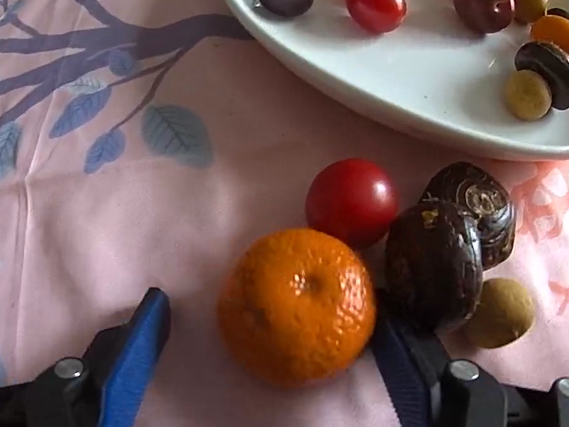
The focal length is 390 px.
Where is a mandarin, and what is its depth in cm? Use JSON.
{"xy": [295, 306], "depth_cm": 8.8}
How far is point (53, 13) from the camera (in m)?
0.223
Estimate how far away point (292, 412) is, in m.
0.104
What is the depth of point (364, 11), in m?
0.176
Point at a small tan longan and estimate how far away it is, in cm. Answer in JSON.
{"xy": [500, 311], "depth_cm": 9.4}
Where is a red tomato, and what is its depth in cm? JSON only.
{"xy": [352, 202], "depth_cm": 11.5}
